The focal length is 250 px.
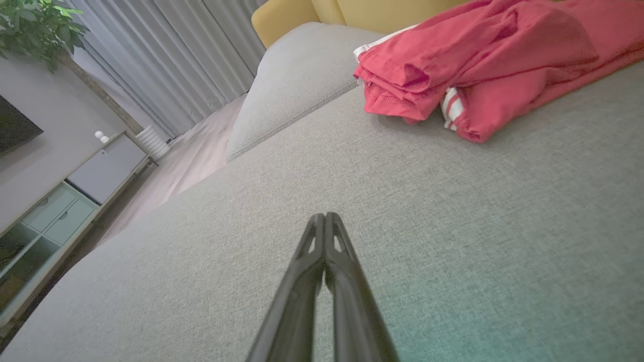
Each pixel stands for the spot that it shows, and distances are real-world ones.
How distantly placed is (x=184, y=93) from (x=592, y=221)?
4.23 m

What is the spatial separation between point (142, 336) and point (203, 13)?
3.91m

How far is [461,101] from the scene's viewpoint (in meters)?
0.17

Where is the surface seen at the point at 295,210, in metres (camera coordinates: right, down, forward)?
(-0.025, 0.009, 0.226)

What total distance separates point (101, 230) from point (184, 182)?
1016 millimetres

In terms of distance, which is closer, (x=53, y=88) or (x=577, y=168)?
(x=577, y=168)

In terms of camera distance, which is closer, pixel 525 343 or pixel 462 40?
pixel 525 343

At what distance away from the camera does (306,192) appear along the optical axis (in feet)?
0.78

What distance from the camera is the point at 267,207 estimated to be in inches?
9.78

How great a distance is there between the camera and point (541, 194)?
13.8cm

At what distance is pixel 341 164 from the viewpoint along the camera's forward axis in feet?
0.79

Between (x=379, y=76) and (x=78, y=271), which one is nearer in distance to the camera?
(x=379, y=76)

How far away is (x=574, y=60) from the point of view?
168 millimetres

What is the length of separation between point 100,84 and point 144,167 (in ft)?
3.79

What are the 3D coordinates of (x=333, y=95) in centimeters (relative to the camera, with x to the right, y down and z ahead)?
(2.6, -24.2, 56.1)

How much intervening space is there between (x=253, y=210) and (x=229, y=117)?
2926 mm

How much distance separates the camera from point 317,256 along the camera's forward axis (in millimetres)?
78

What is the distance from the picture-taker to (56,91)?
243.0 cm

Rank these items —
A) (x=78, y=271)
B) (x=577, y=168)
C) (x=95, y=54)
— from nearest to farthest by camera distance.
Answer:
(x=577, y=168), (x=78, y=271), (x=95, y=54)

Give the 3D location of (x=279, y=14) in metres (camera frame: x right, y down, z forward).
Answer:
(-0.417, -1.812, 2.347)

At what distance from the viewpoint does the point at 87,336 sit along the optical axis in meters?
0.26

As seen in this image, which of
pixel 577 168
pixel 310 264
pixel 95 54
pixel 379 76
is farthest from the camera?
pixel 95 54

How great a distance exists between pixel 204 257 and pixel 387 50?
279 mm
